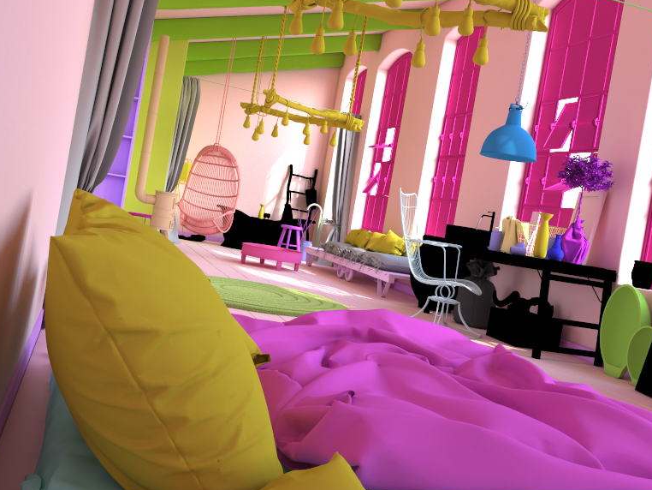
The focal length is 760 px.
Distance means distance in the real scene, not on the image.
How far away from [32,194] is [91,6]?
6.97 ft

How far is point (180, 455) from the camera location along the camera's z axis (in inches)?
59.4

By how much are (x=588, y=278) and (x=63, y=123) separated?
4911 mm

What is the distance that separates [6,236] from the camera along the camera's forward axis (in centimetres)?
174

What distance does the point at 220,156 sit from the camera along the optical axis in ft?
36.3

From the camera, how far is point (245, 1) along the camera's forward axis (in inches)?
329

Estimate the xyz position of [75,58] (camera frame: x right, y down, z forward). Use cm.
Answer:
(-114, -85, 339)

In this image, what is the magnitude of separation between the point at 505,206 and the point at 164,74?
18.0ft

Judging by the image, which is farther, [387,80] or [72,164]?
[387,80]

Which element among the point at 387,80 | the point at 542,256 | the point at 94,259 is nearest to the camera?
the point at 94,259

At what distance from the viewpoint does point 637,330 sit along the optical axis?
20.2 feet

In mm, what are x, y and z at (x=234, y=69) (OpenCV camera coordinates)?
(-1748, -3356, 14394)

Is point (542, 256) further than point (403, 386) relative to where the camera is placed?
Yes

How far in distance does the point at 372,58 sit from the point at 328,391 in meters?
11.8

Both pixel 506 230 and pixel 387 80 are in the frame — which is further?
pixel 387 80

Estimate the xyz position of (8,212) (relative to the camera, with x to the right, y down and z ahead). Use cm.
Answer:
(-73, -7, 171)

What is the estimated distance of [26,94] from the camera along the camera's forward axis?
5.45ft

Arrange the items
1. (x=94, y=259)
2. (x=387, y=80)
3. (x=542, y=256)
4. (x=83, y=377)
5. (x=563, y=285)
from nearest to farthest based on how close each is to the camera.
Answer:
(x=94, y=259) < (x=83, y=377) < (x=542, y=256) < (x=563, y=285) < (x=387, y=80)

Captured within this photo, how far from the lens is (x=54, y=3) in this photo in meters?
1.96

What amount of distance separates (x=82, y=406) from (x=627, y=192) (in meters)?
5.92

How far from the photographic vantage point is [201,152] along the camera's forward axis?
11.0 metres

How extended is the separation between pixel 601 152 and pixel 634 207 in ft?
2.26

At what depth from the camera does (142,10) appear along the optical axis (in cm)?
454
